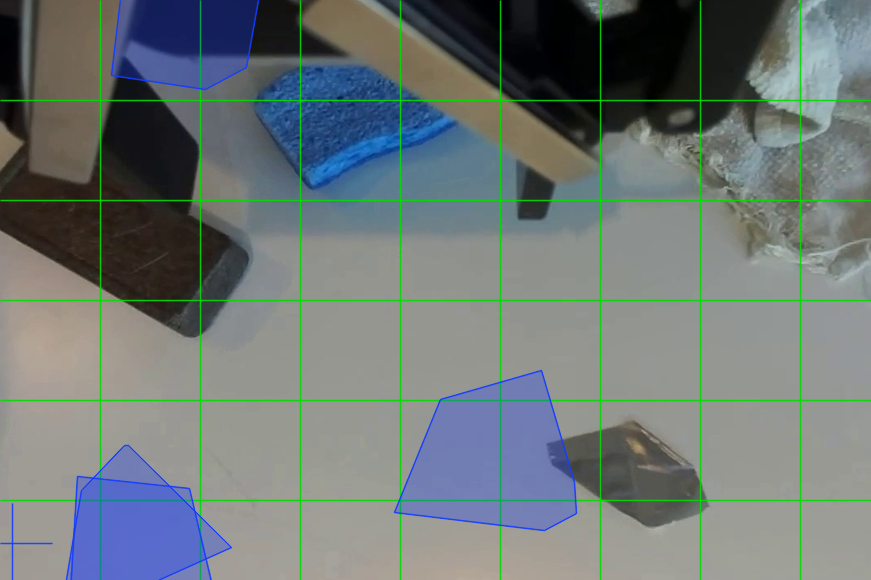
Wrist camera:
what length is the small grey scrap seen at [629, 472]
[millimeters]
Estimated 63 mm.
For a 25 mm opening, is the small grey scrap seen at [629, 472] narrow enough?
No
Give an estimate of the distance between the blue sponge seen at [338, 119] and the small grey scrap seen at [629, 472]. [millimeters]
approx 233 mm
